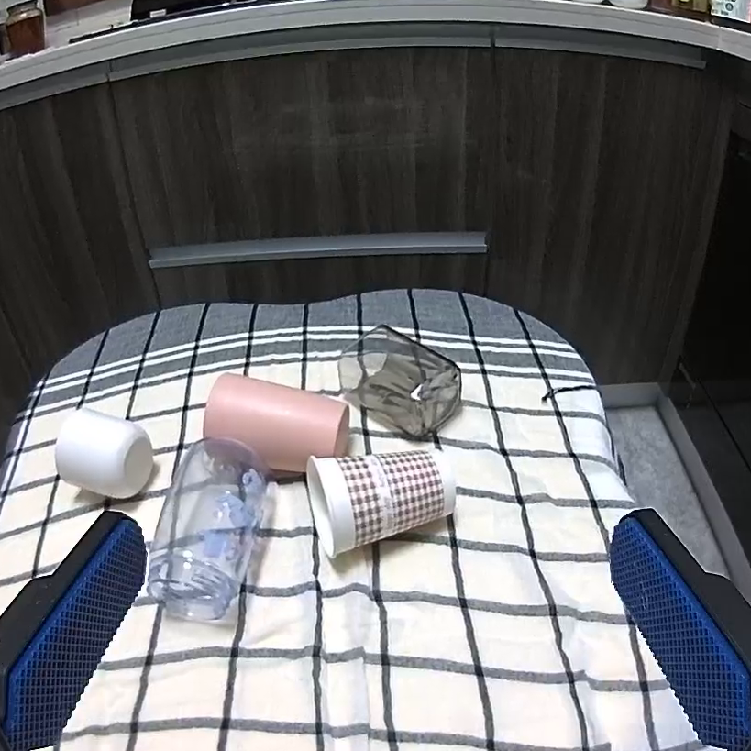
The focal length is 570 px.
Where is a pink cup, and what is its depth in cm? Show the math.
Pixel: (284, 425)
Endpoints: (205, 410), (346, 445)
Apparent size = √((346 - 205)² + (445 - 410)²) = 145 px
Physical size ≈ 11.3 cm
Depth = focal length × physical size / apparent size = 570 × 11.3 / 145 = 44.4 cm
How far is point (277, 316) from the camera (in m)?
0.65
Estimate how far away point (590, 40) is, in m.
0.71
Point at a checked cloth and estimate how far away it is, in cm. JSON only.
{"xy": [437, 719], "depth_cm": 28.6}
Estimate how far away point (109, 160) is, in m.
0.83
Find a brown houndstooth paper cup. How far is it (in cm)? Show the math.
Pixel: (360, 500)
Endpoints: (367, 455), (395, 533)
Apparent size = √((395 - 367)² + (533 - 455)²) = 83 px
Physical size ≈ 5.7 cm
Depth = focal length × physical size / apparent size = 570 × 5.7 / 83 = 39.1 cm
